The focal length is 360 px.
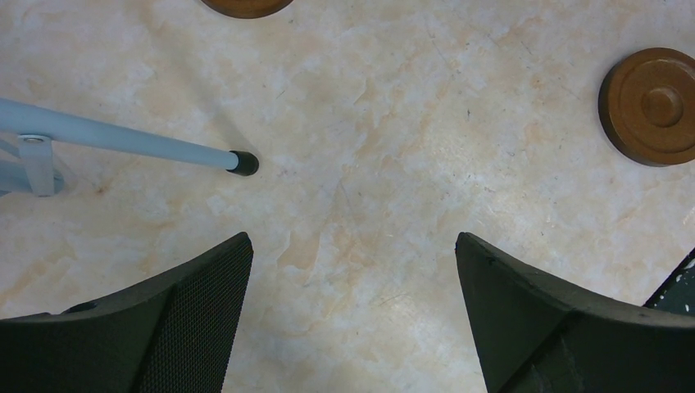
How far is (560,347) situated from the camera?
75mm

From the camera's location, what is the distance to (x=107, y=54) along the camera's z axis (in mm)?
298

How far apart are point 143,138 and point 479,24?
295 millimetres

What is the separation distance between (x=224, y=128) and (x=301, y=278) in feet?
0.464

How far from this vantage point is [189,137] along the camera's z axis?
29.6cm

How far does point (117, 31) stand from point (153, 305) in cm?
32.1

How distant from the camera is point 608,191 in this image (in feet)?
1.043

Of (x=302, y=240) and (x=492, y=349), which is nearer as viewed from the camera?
(x=492, y=349)

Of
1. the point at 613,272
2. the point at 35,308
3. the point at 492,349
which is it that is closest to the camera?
the point at 492,349

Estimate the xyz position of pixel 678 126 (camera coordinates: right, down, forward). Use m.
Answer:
(0.297, -0.064, 0.320)

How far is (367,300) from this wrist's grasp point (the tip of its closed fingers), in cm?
16.1

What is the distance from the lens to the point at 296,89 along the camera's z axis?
306 mm

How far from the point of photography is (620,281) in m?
0.311

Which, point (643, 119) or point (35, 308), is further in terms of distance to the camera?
point (643, 119)

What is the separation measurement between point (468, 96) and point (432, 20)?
7.8cm

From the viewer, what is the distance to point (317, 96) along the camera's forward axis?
307 millimetres

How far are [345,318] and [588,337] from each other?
0.798 ft

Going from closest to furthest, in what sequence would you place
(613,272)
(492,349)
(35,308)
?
(492,349), (35,308), (613,272)

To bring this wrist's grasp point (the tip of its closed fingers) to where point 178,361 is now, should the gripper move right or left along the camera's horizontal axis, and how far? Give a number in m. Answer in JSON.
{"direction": "left", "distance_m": 0.043}

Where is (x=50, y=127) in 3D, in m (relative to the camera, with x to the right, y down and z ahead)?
(-0.130, -0.030, 0.150)

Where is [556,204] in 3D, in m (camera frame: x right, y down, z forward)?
(0.181, 0.007, 0.313)

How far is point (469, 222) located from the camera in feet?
1.006

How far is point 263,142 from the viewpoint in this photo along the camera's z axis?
30.0cm

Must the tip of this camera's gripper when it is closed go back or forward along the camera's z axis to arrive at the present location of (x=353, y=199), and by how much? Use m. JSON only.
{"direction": "forward", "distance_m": 0.152}

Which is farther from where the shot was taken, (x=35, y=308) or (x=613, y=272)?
(x=613, y=272)

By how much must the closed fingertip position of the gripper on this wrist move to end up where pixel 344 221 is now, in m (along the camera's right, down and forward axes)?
(-0.007, 0.002, 0.150)

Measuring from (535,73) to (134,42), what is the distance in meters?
0.357
